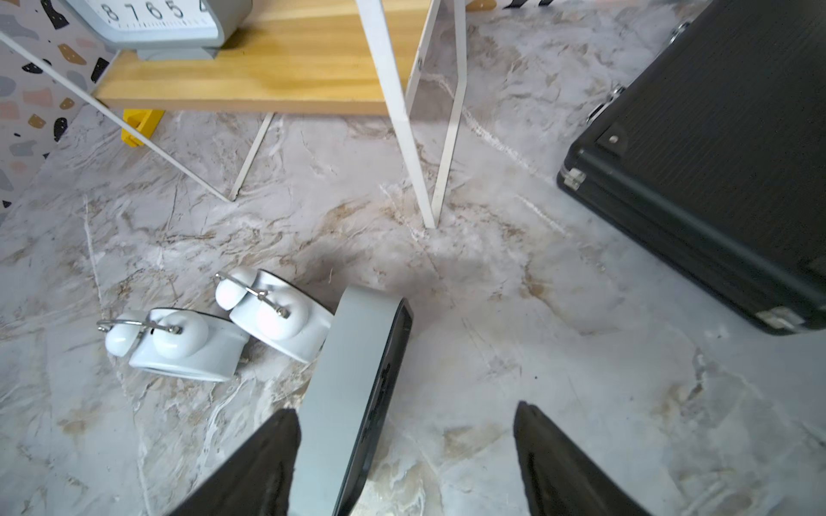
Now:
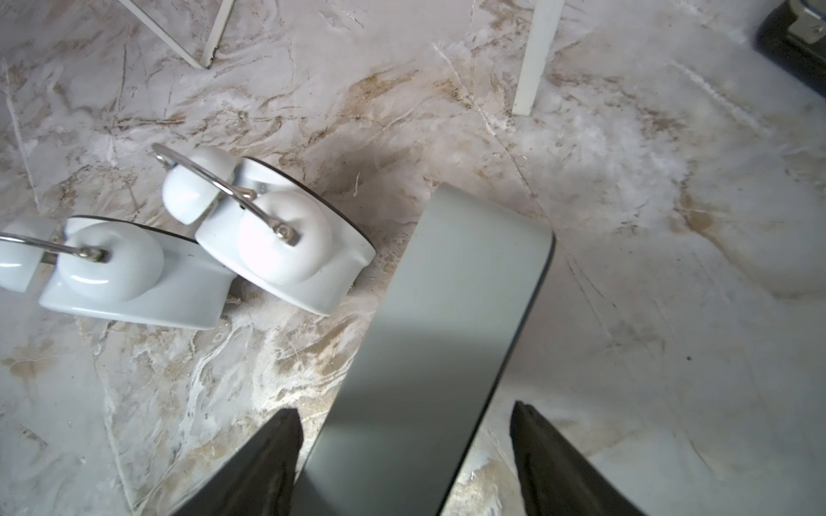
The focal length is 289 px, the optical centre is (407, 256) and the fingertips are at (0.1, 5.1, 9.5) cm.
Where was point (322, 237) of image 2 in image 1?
[302, 313]
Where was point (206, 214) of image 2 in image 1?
[238, 303]
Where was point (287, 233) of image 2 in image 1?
[283, 312]
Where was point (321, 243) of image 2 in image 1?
[301, 316]
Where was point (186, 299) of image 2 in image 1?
[218, 356]
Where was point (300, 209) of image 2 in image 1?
[290, 298]
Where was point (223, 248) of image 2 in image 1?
[247, 322]
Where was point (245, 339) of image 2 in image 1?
[250, 389]
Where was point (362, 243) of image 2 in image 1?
[327, 315]
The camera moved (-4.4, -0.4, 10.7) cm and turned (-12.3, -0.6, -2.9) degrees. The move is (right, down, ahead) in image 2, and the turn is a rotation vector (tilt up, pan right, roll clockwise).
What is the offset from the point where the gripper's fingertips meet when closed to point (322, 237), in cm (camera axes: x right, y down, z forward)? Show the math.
Match in image 1: (302, 313)
Lens distortion: small, but non-square pixels can throw off triangulation
Estimated depth ≈ 11.5 cm
Right of the camera = (x - centre x) * depth / focal length = (322 - 407) * 11.5 / 289 = -3.4 cm
Down from the camera = (y - centre y) * depth / focal length = (237 - 256) * 11.5 / 289 = -0.8 cm
Offset = (right, down, depth) - fingertips = (-3.4, -0.8, 11.5) - (0.1, 5.1, 9.5) = (-3.5, -5.9, 2.0) cm
Between the fingers? no
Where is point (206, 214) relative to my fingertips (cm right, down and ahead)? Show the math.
Match in image 1: (238, 303)
Lens distortion: small
Without the rotation = (238, 303) rotated by (12.3, 0.6, 2.9) degrees = (243, 232)
Disparity in x = 243 - 206 = 37 px
Pixels from centre = 243 - 407 = -164 px
Depth = (focal length * move right - pixels from centre * move ahead) / disparity = (289 * (-4.4) - (-164) * 10.7) / 37 = (-1271.6 - (-1754.8)) / 37 = 483.2 / 37 = 13.1 cm
Right of the camera = (x - centre x) * depth / focal length = (206 - 407) * 13.1 / 289 = -9.1 cm
Down from the camera = (y - centre y) * depth / focal length = (214 - 256) * 13.1 / 289 = -1.9 cm
Offset = (right, down, depth) - fingertips = (-9.1, -1.9, 13.1) - (0.1, 5.1, 9.5) = (-9.2, -7.0, 3.6) cm
Between the fingers? no
